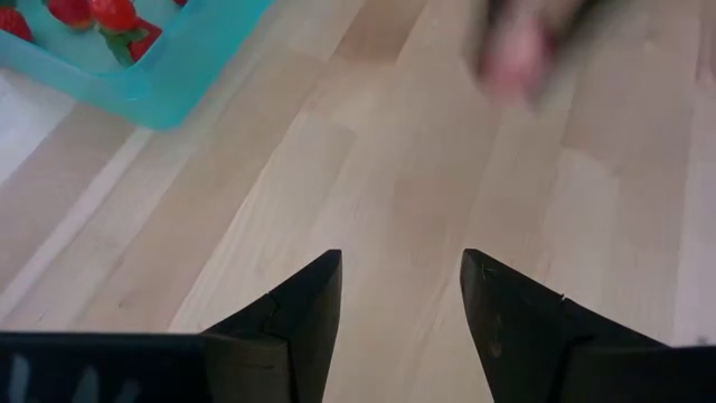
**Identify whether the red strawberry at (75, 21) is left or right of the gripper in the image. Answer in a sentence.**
The answer is left.

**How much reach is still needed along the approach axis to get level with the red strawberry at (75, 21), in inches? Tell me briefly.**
The red strawberry at (75, 21): 7.8 inches.

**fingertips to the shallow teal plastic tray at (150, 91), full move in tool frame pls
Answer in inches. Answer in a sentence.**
It's 5.2 inches to the left, 1.8 inches up and 4.7 inches forward.

